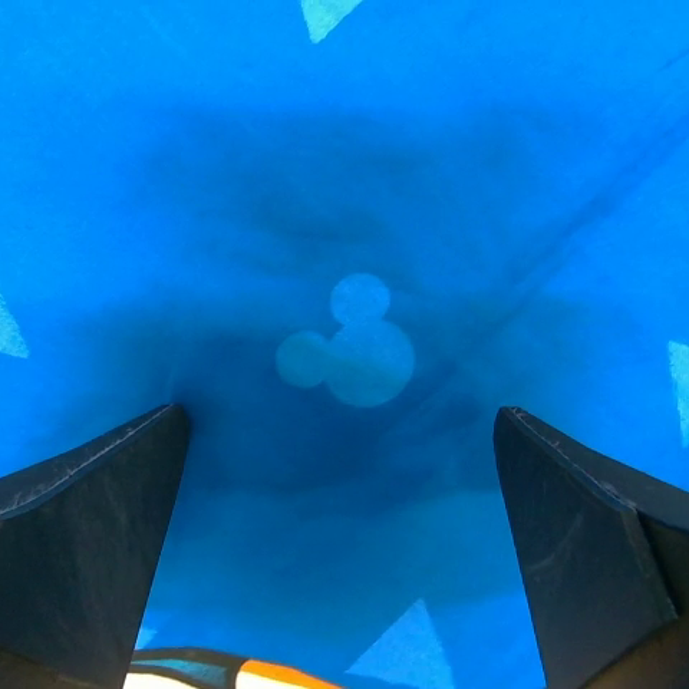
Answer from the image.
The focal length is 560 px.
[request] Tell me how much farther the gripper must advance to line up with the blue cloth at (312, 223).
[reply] 3.1 cm ahead.
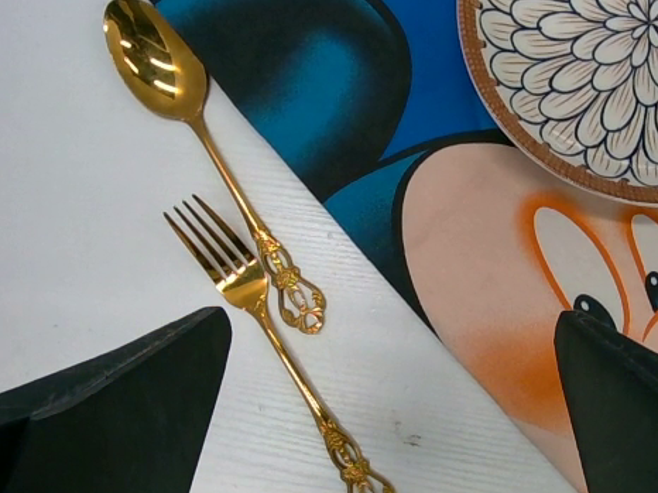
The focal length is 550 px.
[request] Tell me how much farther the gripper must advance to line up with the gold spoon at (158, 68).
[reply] 17.8 cm ahead.
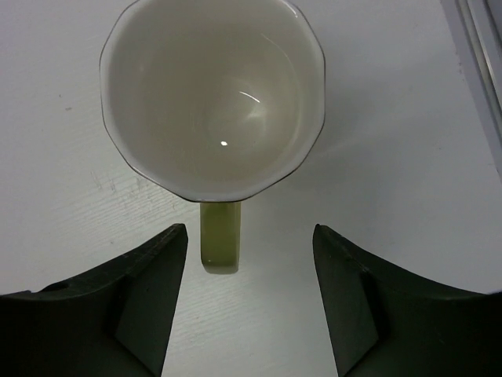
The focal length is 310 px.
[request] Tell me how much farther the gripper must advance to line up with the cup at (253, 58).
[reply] 4.4 cm ahead.
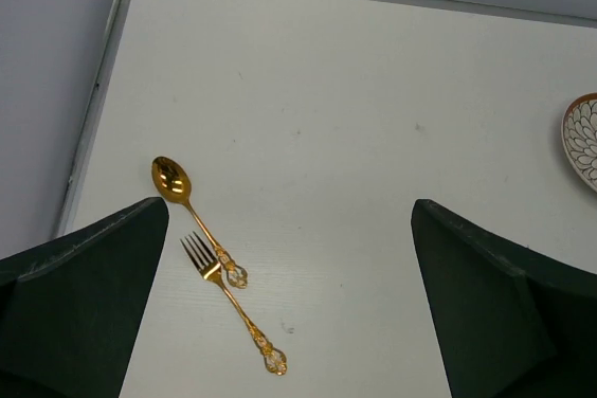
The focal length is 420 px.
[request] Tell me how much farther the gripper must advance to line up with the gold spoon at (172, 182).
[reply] 23.6 cm ahead.
